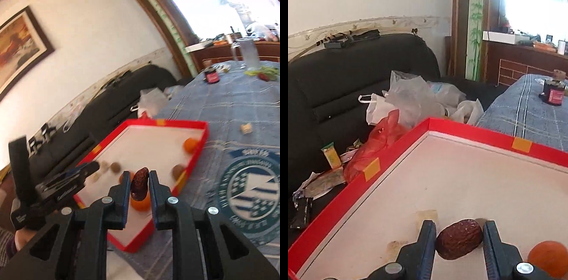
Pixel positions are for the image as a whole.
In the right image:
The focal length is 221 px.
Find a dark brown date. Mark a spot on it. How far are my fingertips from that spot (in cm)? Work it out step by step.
Where the fingertips would meet: at (458, 227), depth ≈ 13.1 cm
Dark brown date: at (459, 239), depth ≈ 11.1 cm
Ahead = object depth - fingertip depth = 11.1 - 13.1 = -2.0 cm
Right of the fingertips ≈ 0.1 cm
Down from the fingertips ≈ 0.1 cm
Distance = √(ahead² + right² + down²) = √((-2.0)² + 0.1² + 0.1²) = 2.0 cm
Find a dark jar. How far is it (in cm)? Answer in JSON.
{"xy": [554, 91], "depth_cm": 48.8}
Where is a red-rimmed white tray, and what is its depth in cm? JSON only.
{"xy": [564, 157], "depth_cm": 26.9}
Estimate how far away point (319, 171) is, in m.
0.75
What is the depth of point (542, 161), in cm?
28.1
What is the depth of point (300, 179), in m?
0.68
